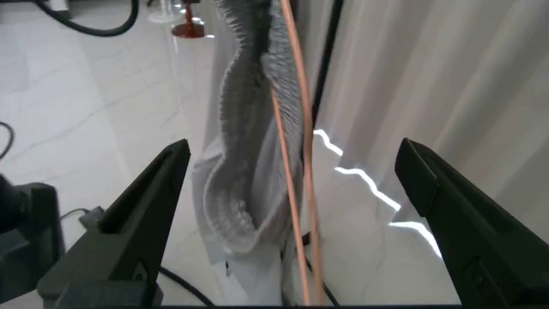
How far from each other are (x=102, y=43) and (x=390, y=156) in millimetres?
2609

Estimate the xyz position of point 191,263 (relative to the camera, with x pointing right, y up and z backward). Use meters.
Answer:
(-0.333, -0.449, -1.128)

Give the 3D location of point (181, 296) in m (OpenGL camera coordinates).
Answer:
(-0.344, -0.537, -1.027)

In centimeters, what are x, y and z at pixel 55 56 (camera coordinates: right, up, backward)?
(-177.8, 80.1, -221.9)

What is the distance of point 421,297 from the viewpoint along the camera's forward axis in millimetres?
1113

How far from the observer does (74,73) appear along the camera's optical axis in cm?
204.9

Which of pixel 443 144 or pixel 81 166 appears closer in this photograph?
pixel 443 144

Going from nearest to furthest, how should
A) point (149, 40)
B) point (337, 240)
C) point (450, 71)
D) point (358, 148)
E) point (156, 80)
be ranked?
point (450, 71)
point (337, 240)
point (358, 148)
point (156, 80)
point (149, 40)

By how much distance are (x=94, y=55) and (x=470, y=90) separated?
103.52 inches

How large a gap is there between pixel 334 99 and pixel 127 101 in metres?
1.373

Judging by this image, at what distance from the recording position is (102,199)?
128.7cm

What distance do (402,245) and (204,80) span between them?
1.743 metres

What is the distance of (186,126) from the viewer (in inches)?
68.07

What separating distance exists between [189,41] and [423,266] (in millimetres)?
2616

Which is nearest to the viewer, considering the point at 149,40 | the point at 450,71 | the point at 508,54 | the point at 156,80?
the point at 508,54

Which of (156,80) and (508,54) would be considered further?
(156,80)

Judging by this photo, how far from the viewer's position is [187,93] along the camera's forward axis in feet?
6.505

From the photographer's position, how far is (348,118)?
1.579 m

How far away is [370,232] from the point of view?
1.327 meters

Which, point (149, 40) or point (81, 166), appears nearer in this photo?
point (81, 166)

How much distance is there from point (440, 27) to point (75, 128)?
6.288 feet

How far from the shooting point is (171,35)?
107.45 inches

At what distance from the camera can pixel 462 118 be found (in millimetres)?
1010
